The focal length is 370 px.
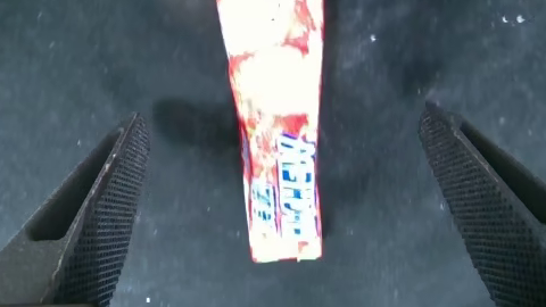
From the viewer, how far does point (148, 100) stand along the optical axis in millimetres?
129

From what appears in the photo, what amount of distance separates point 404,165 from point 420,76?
38 mm

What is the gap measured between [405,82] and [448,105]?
0.020 meters

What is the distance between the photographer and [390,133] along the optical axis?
0.143m

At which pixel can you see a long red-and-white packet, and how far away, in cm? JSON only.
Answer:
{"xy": [279, 100], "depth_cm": 11.2}

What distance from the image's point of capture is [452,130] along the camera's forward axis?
0.342ft

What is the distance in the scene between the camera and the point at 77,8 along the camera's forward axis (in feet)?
0.360

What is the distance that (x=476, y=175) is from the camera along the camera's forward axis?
0.094 m

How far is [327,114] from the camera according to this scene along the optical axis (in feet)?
0.450

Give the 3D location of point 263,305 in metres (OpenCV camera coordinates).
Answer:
(-0.005, 0.080, 0.197)

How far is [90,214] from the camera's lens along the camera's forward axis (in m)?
0.079

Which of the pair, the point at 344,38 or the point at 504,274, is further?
the point at 344,38

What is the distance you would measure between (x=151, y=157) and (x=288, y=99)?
63 mm

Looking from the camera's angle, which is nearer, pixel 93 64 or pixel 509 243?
pixel 509 243

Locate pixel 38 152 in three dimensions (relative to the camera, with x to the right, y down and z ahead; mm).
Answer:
(-92, 0, 138)

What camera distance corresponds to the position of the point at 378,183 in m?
0.157

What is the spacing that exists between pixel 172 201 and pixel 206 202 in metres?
0.014

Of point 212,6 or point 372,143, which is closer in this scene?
point 212,6
